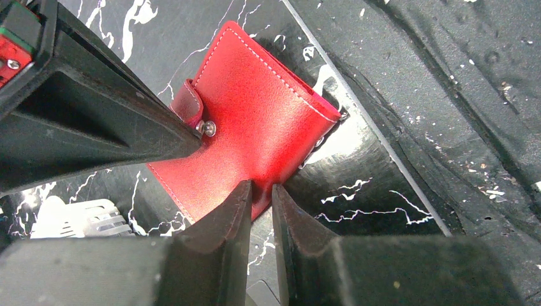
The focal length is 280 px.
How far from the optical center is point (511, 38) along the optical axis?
4.01 inches

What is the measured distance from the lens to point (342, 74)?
0.467 feet

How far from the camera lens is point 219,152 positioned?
0.152 metres

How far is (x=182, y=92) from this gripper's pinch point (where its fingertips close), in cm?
7.1

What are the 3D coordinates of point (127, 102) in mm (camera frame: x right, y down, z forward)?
(-53, -20, 105)

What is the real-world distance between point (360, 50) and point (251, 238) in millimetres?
119

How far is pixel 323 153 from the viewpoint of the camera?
138 mm

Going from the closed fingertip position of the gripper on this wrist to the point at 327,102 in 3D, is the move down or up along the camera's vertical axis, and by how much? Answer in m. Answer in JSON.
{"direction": "up", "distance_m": 0.043}

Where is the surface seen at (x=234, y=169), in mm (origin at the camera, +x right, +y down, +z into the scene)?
(-17, 7, 150)

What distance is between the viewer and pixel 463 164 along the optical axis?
0.391ft

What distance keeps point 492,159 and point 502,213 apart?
2.3cm

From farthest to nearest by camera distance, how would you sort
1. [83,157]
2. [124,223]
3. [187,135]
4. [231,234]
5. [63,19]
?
[124,223] → [187,135] → [83,157] → [63,19] → [231,234]

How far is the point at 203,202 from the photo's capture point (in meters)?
0.163

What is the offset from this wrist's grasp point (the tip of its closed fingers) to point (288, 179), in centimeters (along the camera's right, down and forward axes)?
(1.5, -0.5, 0.0)

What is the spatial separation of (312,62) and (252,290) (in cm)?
13.7

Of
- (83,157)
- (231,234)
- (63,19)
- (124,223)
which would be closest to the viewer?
(231,234)

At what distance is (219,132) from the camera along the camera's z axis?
0.493 ft

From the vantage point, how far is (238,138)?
0.476 feet

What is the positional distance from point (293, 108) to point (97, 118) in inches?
3.27

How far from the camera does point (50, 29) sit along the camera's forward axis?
0.085 meters

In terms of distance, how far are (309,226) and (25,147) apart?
110 millimetres

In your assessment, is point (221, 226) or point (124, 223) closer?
point (221, 226)

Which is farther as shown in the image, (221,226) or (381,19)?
(381,19)

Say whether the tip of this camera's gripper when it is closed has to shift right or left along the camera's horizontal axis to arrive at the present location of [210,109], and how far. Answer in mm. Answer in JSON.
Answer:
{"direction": "left", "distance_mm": 28}

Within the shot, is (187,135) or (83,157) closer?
(83,157)

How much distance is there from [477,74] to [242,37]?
103 millimetres

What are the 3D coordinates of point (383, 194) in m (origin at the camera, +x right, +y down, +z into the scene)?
(0.054, 0.018, 0.126)
